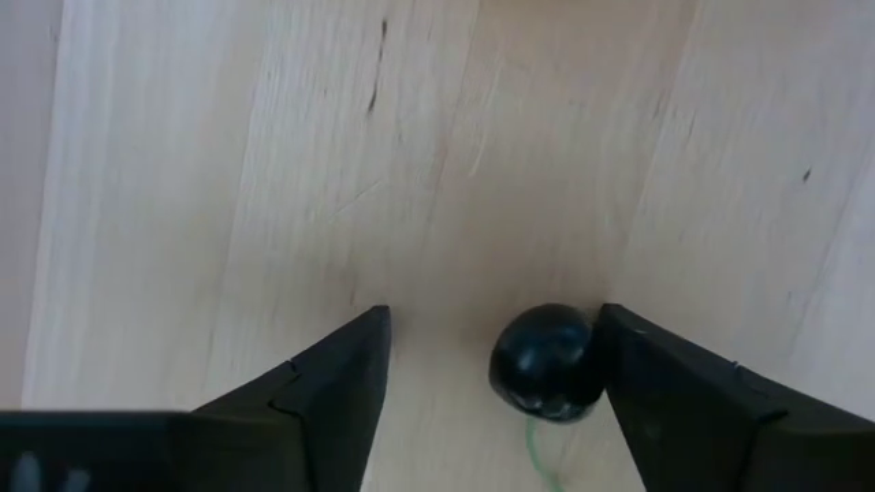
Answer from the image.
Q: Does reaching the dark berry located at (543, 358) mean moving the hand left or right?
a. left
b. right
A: b
